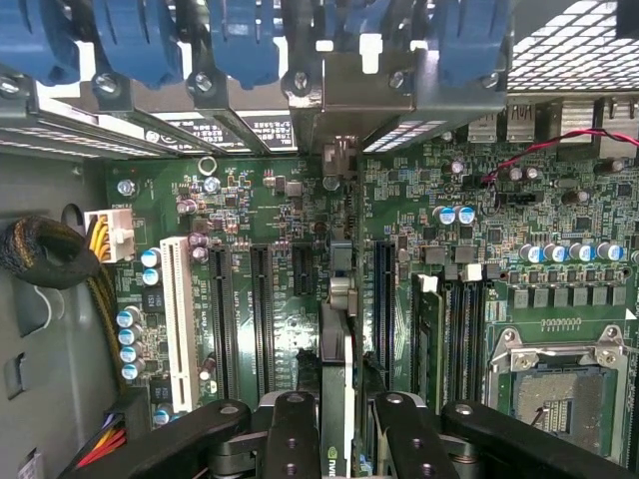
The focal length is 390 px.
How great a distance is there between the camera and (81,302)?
0.180 metres

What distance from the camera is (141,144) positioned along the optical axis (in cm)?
14.3

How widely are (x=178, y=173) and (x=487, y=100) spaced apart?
0.150 m

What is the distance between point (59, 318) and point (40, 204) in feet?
0.153

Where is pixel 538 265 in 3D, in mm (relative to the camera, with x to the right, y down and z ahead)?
(114, 11, 202)

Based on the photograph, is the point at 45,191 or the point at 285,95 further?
the point at 45,191

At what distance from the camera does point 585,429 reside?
0.214 m

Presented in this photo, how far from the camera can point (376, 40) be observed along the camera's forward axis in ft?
0.267

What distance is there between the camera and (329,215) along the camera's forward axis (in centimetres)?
19.6

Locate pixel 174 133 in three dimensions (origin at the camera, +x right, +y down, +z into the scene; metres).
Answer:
(-0.044, -0.034, 0.121)

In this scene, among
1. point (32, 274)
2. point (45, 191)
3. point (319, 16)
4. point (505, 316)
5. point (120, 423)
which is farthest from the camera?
point (505, 316)

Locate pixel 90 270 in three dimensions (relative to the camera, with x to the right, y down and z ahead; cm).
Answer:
(-9.0, 1.1, 15.3)

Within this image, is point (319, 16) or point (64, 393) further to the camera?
point (64, 393)

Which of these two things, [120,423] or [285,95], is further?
[120,423]

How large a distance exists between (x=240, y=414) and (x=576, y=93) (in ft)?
0.558

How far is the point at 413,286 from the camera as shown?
0.199m

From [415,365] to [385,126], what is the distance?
0.465 feet

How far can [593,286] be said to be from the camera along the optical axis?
20.0 centimetres

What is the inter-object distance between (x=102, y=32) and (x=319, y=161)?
0.430 ft

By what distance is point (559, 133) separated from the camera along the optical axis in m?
0.167

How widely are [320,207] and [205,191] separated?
2.26 inches

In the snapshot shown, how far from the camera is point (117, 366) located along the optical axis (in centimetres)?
20.1

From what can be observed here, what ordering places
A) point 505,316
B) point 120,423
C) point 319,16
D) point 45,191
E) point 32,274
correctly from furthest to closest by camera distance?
point 505,316, point 120,423, point 45,191, point 32,274, point 319,16
